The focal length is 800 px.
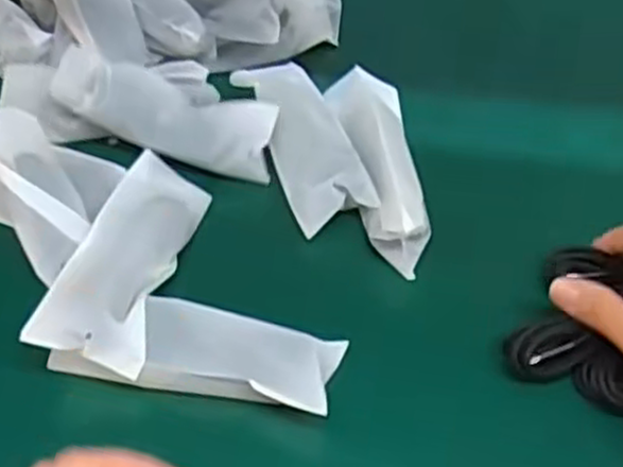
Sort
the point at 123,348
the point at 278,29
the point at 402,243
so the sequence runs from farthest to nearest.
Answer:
the point at 278,29
the point at 402,243
the point at 123,348

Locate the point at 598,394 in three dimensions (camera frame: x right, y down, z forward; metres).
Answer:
(0.149, 0.084, 0.418)

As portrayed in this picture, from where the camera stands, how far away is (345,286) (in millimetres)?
528

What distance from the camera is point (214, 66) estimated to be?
59.1cm

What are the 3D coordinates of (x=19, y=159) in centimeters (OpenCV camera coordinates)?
(-17.5, -4.4, 48.1)

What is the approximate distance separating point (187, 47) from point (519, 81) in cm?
23.5

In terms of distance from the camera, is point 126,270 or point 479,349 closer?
point 126,270

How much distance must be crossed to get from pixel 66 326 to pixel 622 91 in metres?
0.39

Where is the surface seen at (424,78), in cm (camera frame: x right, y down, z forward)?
(8.2, -11.3, 58.7)

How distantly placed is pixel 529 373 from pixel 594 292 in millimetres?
55

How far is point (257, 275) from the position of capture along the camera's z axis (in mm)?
513

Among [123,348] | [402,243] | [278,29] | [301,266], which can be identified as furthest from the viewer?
[278,29]

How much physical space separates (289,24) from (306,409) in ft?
1.01

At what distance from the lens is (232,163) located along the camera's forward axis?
20.20 inches

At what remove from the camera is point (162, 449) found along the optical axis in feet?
1.40

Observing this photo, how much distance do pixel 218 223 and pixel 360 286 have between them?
0.334 ft

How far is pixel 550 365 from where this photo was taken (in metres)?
0.43

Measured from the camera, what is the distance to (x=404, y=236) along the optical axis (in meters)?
0.47

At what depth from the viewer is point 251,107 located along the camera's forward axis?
510mm

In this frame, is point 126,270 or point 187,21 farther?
point 187,21

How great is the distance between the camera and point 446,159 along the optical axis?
1.848 ft

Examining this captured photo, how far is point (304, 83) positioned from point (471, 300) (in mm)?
189

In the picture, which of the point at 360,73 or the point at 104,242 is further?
the point at 360,73
